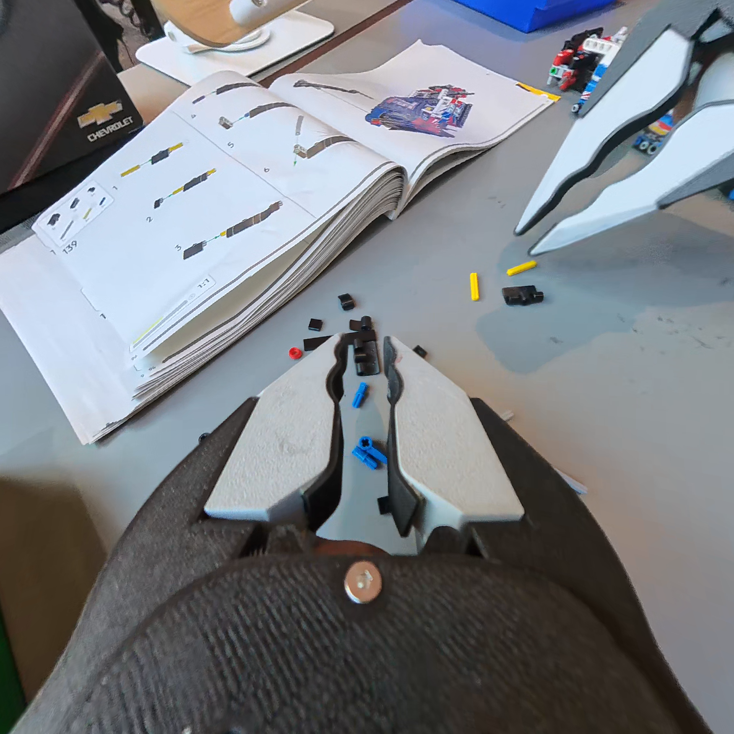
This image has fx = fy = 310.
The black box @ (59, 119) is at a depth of 275 millimetres.
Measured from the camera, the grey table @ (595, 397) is 187 millimetres away.
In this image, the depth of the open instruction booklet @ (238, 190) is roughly 223 millimetres.
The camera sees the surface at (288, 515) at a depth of 65 millimetres.
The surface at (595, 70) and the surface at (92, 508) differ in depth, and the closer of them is the surface at (92, 508).
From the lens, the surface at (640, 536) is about 154 millimetres away.
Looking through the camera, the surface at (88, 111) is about 285 millimetres away.
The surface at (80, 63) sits 265 millimetres from the camera.
